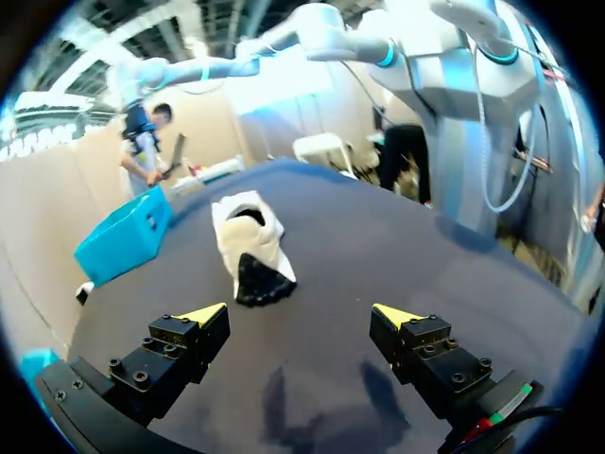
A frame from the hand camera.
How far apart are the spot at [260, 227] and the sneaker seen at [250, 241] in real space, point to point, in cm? About 2.2 cm.
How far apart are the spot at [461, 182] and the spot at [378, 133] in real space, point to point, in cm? About 244.1 cm.
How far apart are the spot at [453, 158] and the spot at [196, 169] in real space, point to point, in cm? About 204.8 cm.
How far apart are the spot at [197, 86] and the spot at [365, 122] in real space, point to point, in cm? About 224.2 cm.
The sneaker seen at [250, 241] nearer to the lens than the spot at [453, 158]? yes
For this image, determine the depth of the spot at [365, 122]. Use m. Looks like 2.367 m.
